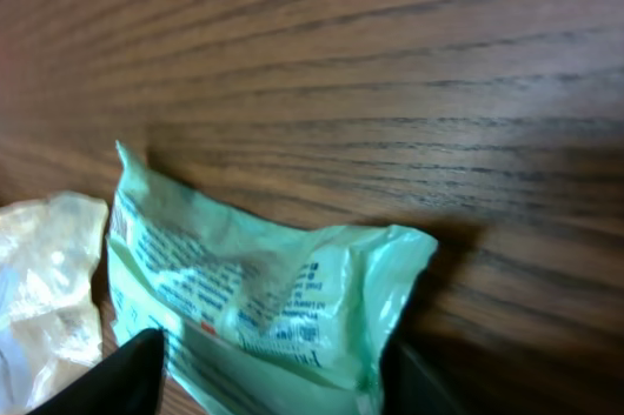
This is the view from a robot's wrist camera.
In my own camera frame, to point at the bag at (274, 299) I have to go up.
